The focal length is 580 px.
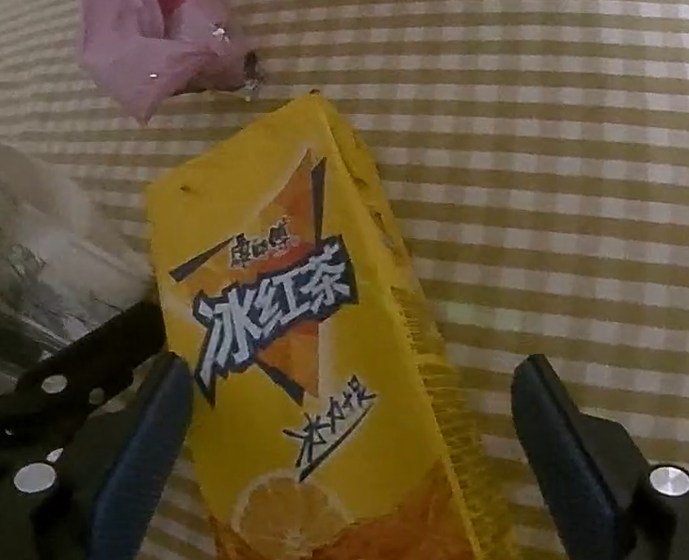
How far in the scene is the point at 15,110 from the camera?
0.25 meters

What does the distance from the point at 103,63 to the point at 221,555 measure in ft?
0.44

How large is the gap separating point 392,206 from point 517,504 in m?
0.08

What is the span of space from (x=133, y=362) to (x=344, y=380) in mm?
70

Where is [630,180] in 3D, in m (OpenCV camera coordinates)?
(0.071, -0.023, 0.130)

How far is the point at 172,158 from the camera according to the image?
0.631ft

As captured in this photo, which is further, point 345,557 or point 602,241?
point 602,241

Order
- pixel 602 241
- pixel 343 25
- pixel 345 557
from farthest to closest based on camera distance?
pixel 343 25
pixel 602 241
pixel 345 557

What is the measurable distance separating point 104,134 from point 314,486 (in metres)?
0.17

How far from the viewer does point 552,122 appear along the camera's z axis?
0.14 m

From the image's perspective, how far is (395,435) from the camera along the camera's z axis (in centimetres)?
10.6

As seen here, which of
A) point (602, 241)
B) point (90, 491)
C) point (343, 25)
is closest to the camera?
point (90, 491)

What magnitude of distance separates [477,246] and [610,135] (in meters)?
0.04

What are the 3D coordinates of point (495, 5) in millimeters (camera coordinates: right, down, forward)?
(45, -81, 154)

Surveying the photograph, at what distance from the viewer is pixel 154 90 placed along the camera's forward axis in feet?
0.49

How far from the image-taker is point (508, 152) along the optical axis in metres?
0.14

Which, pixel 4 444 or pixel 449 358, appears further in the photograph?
pixel 449 358

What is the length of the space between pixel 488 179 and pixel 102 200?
5.56 inches

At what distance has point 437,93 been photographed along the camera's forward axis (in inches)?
6.16

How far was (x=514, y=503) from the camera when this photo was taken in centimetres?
12.6

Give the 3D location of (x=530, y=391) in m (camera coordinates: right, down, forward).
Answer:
(0.034, 0.021, 0.102)

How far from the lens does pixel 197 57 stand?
15.0 cm
